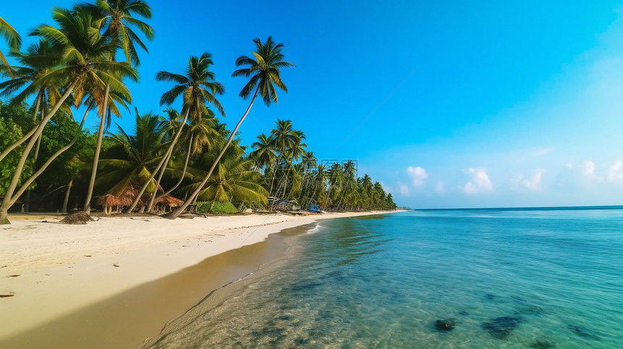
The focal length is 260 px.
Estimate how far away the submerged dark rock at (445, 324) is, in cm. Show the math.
Endpoints: (434, 325), (455, 325)
Physical size ≈ 35.3 cm
Size in the image = 455 - 434 = 21 px
Distance from the camera = focal length * physical size / size in the image = 260 * 35.3 / 21 = 437.0 cm
